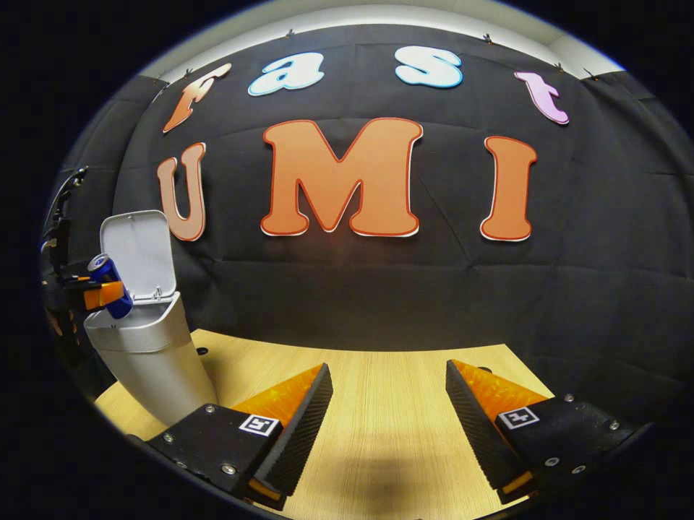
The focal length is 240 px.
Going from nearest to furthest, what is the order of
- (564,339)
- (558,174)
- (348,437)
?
(348,437) < (558,174) < (564,339)

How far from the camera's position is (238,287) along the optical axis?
576mm

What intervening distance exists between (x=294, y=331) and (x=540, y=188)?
77.3 centimetres

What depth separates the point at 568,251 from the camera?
41.1 cm

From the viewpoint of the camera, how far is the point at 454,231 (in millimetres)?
457

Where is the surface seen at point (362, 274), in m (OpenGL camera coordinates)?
(0.035, -0.036, -0.518)

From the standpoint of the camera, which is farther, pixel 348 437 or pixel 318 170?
pixel 318 170

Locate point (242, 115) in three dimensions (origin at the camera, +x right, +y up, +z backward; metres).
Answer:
(-0.292, 0.427, -0.448)

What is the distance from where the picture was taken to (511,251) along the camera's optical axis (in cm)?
44.6

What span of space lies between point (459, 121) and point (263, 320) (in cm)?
75.7

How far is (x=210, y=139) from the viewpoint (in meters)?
0.468

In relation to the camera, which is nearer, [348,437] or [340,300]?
[348,437]

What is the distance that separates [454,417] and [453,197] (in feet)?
1.698

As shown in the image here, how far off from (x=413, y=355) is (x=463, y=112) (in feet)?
2.348

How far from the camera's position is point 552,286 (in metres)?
0.448

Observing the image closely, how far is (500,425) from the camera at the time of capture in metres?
0.051

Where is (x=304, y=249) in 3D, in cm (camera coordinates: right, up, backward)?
(-9.6, 2.7, -51.7)

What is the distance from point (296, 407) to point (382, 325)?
1.615 feet

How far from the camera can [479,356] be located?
0.505m

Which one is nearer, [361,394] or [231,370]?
[361,394]

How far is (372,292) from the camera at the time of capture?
529 millimetres

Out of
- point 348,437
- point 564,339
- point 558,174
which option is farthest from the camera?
point 564,339

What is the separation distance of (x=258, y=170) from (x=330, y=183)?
184mm
